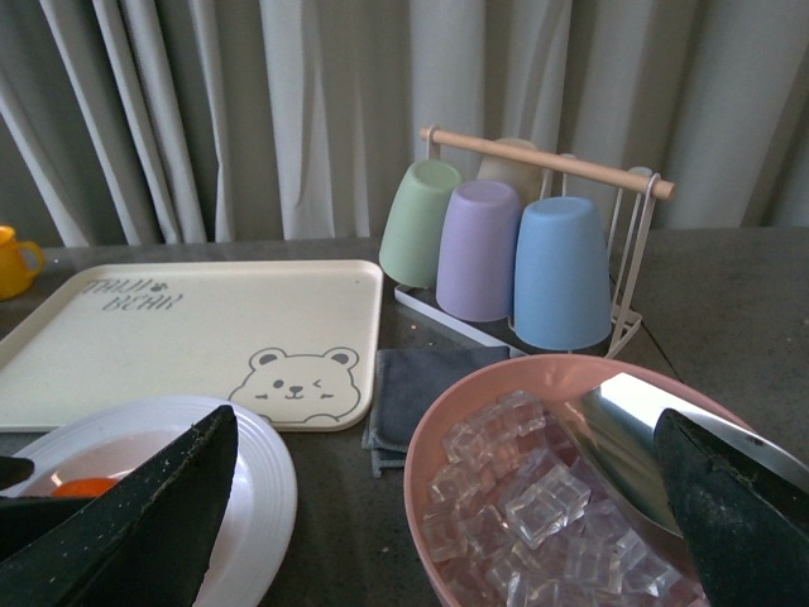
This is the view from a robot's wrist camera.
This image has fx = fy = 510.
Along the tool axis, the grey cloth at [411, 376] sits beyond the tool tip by 27.0 centimetres.
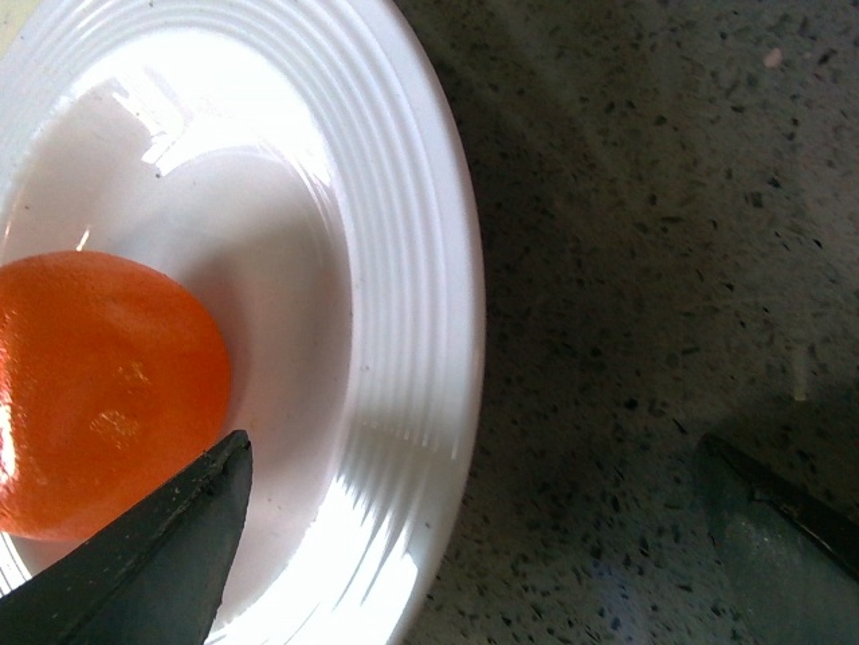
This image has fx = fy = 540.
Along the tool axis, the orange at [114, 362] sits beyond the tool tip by 2.1 centimetres.
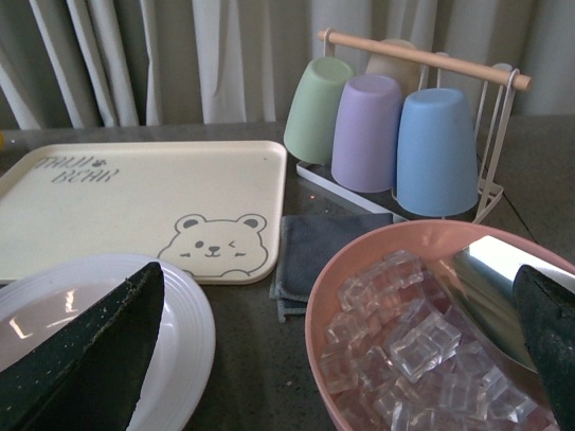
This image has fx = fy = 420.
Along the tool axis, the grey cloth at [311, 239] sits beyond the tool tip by 26.8 centimetres.
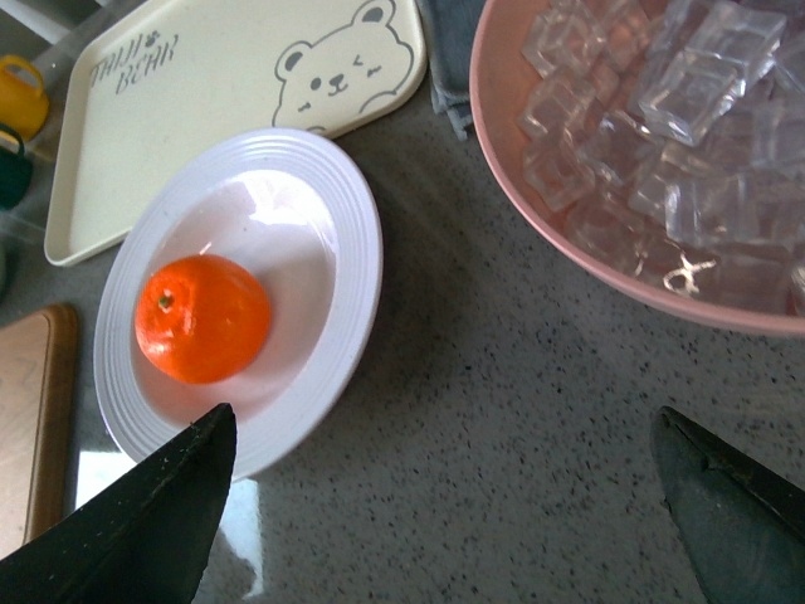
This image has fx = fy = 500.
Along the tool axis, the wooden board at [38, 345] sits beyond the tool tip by 25.0 centimetres.
